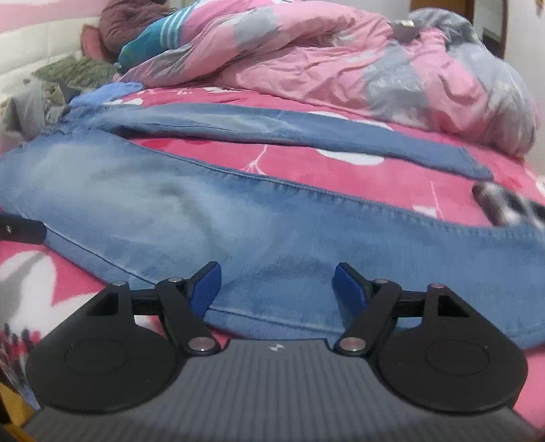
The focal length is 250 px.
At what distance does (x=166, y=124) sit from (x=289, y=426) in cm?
40.6

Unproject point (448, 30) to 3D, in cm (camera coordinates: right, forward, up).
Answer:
(56.1, 49.6, 60.4)

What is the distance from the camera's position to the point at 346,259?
17.1cm

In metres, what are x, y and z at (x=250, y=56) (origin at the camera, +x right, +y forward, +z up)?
(-0.066, 0.643, 0.484)

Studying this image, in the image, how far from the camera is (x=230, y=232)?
185mm

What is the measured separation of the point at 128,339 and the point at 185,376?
0.020m

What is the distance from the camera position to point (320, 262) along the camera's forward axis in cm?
16.9

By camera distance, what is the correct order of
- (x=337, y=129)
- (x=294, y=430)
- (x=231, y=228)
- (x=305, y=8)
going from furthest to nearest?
(x=305, y=8) > (x=337, y=129) > (x=231, y=228) > (x=294, y=430)

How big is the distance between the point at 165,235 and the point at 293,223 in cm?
9.8

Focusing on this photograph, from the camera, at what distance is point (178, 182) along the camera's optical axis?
0.231 m

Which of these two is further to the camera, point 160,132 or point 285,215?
point 160,132

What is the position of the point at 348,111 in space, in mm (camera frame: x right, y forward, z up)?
(168, 517, 243)

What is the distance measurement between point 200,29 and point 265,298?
85.1 centimetres

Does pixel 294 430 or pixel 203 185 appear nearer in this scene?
pixel 294 430

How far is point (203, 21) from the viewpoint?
2.032 feet

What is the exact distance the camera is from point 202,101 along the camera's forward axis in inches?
21.06

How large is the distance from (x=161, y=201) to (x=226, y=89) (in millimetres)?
608

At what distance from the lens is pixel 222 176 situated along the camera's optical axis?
24.7 centimetres

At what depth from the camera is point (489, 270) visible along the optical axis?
15.5 cm

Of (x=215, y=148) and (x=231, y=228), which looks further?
(x=215, y=148)

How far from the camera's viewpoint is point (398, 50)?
564mm

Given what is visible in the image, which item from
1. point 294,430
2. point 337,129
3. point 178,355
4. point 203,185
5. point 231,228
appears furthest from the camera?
point 337,129

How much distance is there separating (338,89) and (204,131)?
0.345m
